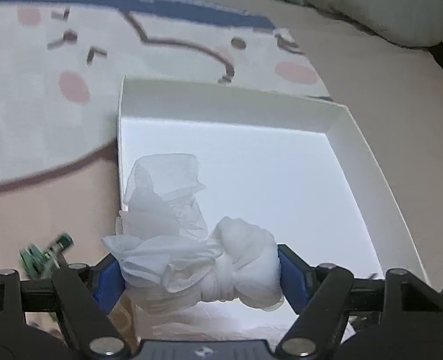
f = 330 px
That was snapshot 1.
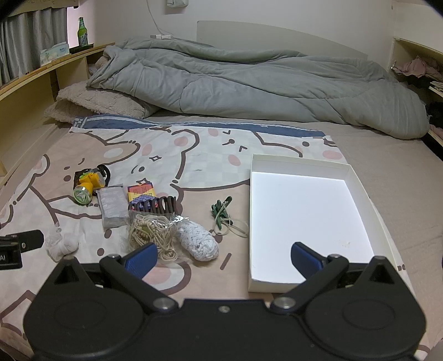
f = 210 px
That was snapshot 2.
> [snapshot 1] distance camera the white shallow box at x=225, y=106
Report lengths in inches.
13.2 inches
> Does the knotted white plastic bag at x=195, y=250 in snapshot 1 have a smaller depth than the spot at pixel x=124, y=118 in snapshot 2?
Yes
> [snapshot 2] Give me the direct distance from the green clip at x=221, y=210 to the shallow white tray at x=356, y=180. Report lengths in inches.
13.6 inches
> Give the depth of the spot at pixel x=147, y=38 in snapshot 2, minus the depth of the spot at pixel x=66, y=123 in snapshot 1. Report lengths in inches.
21.1 inches
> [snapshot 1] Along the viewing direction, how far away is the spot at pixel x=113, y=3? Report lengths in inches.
15.9 inches
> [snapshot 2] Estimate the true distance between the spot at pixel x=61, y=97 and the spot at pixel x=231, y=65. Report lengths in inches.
31.0 inches
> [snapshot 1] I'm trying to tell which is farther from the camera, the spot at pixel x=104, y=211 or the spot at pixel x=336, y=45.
The spot at pixel x=336, y=45
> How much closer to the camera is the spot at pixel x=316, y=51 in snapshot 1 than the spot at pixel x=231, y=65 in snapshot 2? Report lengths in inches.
10.4 inches
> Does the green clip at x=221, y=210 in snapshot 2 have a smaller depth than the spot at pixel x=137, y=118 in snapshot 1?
No
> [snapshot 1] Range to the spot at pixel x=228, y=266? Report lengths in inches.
5.0 inches
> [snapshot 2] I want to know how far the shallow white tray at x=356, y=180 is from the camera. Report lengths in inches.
17.3 inches
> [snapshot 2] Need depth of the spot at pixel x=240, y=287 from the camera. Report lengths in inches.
11.9 inches
